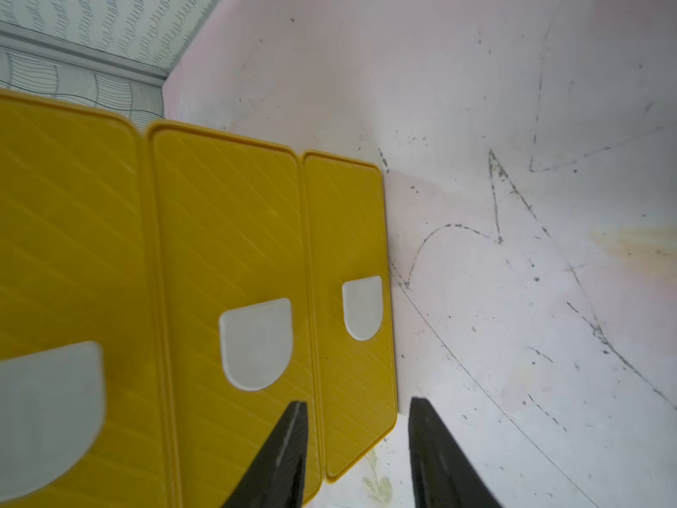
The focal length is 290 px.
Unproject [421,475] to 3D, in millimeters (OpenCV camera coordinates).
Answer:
(23, 57, 80)

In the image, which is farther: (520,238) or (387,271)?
(387,271)

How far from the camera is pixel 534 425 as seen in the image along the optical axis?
0.514ft

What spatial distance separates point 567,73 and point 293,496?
7.70 inches

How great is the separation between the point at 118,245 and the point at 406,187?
166mm

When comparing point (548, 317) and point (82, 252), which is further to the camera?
point (548, 317)

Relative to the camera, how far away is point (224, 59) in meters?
0.408

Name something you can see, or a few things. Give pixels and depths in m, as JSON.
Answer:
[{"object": "drawer fronts", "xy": [258, 274], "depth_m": 0.147}]

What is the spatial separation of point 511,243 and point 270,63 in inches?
12.11

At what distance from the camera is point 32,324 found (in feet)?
0.315

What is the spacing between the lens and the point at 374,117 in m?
0.222

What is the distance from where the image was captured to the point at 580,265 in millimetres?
136

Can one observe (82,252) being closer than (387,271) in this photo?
Yes

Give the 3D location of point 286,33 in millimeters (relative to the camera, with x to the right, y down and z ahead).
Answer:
(-53, -211, 299)

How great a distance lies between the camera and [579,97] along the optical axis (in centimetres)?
13.0

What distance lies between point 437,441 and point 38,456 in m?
0.114

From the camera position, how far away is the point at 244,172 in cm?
14.3

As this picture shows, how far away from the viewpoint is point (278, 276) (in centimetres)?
15.4
